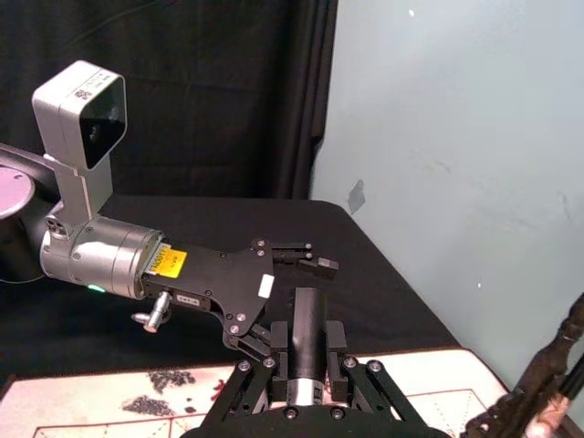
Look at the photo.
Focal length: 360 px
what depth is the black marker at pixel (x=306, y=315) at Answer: around 153 millimeters
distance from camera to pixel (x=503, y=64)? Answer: around 390 millimeters
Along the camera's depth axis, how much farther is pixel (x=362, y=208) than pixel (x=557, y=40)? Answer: around 371 millimeters
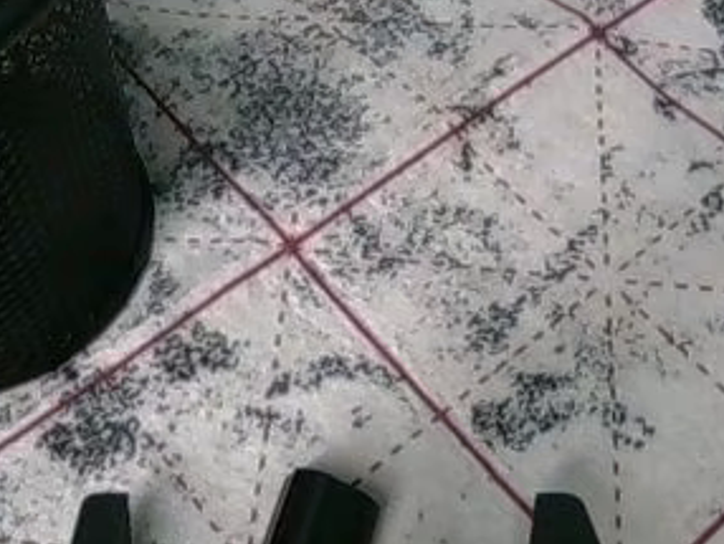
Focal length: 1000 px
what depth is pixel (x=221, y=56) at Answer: around 250 millimeters
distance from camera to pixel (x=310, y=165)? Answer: around 235 millimeters
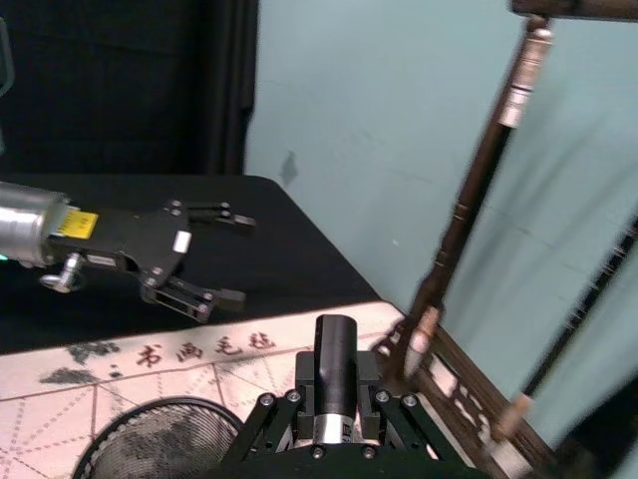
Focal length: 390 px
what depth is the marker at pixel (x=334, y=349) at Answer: around 160 millimeters
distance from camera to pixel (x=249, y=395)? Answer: around 354 millimeters
